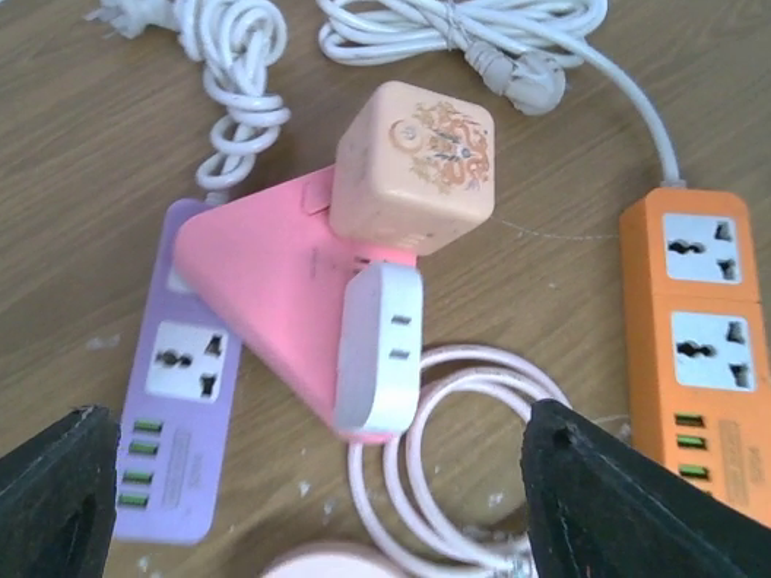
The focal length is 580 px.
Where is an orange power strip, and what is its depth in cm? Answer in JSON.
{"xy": [703, 409], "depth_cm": 25.2}
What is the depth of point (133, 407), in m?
0.261
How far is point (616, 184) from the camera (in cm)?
32.1
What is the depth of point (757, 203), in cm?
31.1
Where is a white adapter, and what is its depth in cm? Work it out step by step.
Location: (381, 316)
Opposite edges: (374, 433), (387, 263)
Size in the image = √((387 − 374)² + (433 − 263)²) = 170 px
True size ≈ 6.2 cm
Distance from the camera = focal length × true size / size in the image = 580 × 6.2 / 170 = 21.2 cm
